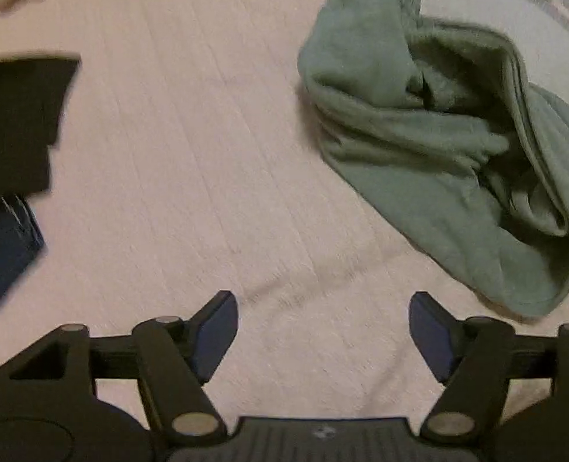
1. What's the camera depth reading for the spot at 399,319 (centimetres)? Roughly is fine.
38
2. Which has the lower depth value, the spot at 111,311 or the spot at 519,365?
spot at 519,365
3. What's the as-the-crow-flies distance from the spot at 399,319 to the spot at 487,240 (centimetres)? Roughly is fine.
12
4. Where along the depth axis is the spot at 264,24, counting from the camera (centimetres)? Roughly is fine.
50
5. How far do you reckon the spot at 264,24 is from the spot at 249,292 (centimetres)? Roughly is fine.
33
